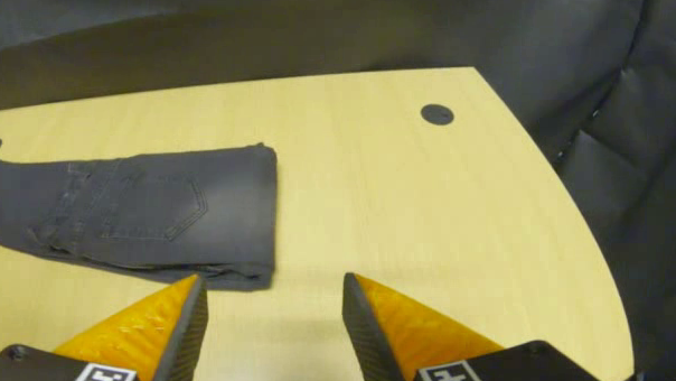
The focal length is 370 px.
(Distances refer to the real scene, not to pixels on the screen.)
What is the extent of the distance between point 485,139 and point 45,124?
2.714ft

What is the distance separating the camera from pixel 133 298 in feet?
1.14

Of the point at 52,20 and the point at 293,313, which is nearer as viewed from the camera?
the point at 293,313

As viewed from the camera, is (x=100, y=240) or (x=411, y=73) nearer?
(x=100, y=240)

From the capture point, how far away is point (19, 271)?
334 millimetres

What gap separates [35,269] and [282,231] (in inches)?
13.48

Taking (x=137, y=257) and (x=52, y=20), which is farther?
(x=52, y=20)

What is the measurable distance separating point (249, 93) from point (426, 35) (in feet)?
1.12

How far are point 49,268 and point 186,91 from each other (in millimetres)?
440

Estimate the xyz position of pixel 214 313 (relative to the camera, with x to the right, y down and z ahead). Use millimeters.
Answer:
(-125, 155, 352)

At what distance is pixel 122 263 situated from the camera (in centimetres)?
35.1

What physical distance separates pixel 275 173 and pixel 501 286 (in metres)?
0.32

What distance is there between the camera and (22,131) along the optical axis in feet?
1.73

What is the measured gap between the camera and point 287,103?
1.910 ft

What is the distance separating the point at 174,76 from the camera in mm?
584

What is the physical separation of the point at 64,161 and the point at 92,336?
499 millimetres

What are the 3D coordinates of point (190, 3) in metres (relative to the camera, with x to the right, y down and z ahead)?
(-0.226, -0.332, 0.461)

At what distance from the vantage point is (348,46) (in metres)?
0.58

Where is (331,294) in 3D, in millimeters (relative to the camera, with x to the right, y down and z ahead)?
(-3, 127, 375)

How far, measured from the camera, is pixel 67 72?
524 mm

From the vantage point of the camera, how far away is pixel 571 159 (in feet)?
2.62
